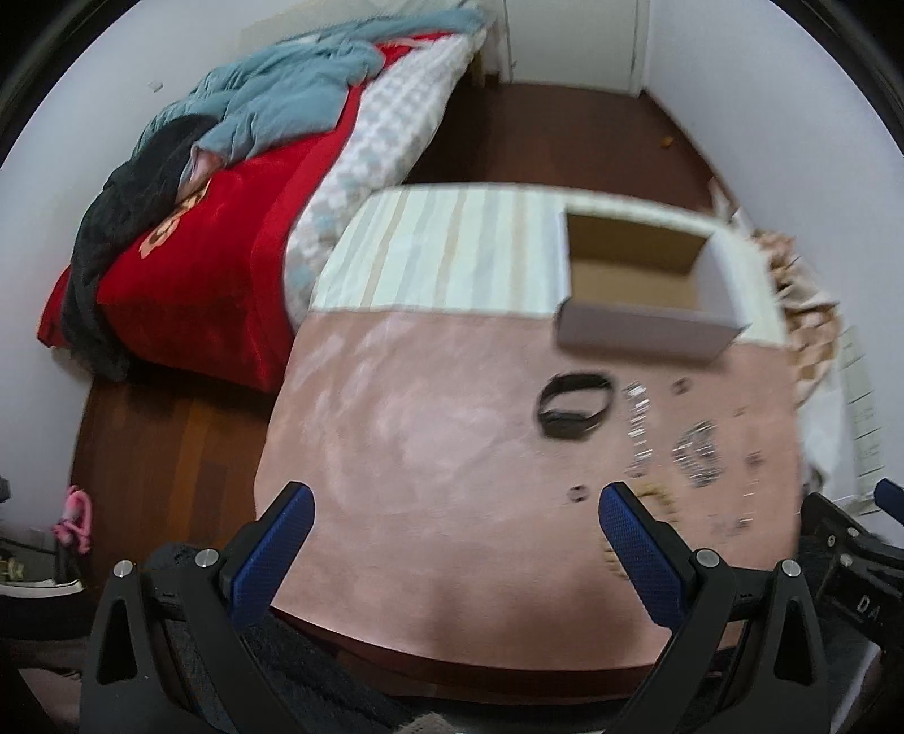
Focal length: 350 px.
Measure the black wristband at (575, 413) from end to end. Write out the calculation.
Real span ≈ 5.8 cm
Edges: (575, 372), (575, 439)
Span in the image = 439 - 372 = 67 px
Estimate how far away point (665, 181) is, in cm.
104.6
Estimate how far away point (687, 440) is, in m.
0.26
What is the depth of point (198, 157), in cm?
47.4
